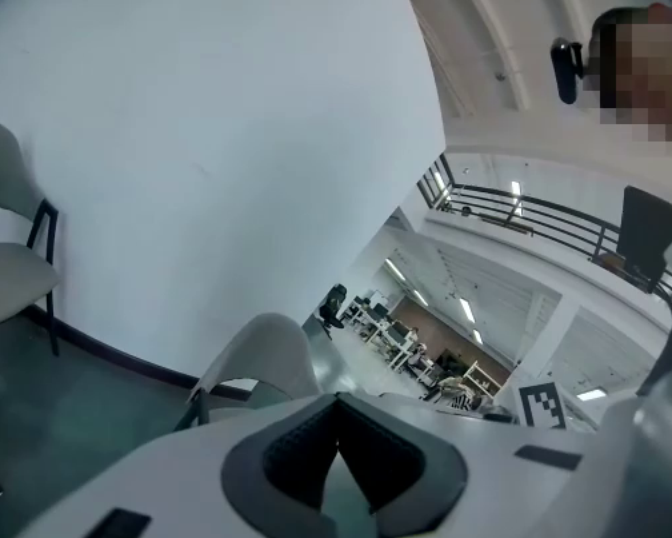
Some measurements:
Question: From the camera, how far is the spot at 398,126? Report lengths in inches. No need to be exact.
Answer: Looks like 35 inches.

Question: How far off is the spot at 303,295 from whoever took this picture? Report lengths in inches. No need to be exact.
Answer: The spot at 303,295 sits about 40 inches away.

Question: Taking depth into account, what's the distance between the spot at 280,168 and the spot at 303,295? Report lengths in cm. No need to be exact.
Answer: 60 centimeters or so.

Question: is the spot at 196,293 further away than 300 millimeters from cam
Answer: yes

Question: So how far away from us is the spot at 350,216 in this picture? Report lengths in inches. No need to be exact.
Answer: Estimated at 38 inches.

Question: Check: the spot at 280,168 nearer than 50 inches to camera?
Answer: yes

